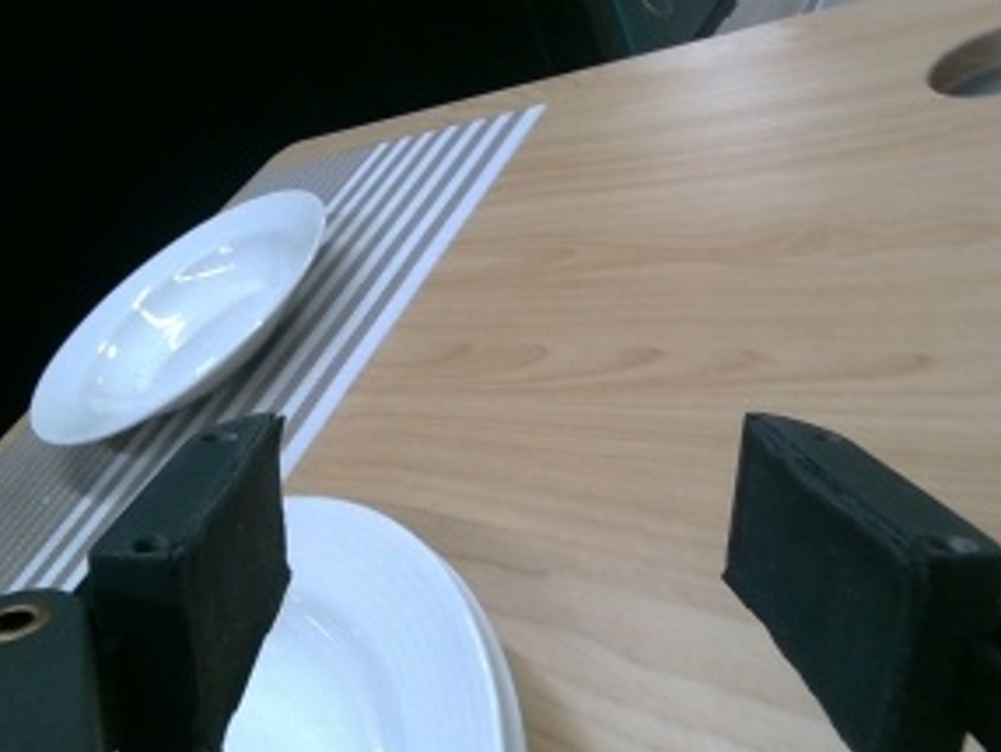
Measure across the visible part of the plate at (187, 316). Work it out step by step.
Real size: about 20.3 cm
Edges: (49, 441), (317, 200)
Apparent size = sqrt((317 - 49)^2 + (441 - 200)^2) = 360 px
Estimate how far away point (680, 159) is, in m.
0.356
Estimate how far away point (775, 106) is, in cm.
34.9
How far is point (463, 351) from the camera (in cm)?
33.8
